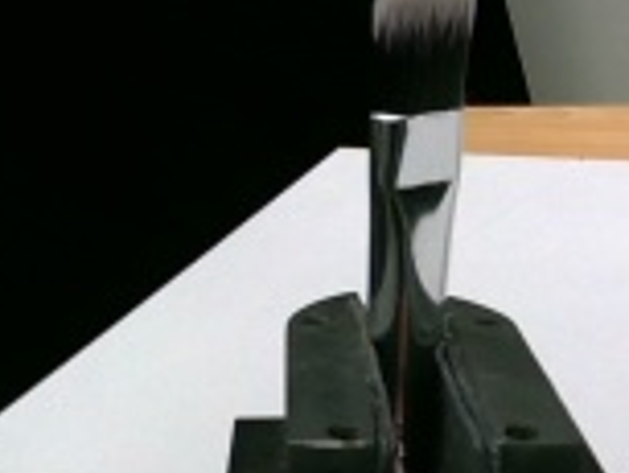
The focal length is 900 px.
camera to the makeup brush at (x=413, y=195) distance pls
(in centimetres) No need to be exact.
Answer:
9cm
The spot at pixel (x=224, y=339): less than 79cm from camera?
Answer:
yes
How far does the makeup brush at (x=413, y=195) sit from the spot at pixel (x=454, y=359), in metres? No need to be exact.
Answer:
0.02m
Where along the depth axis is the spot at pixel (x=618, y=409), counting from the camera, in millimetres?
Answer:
321mm
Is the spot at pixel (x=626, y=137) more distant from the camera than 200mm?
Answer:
yes
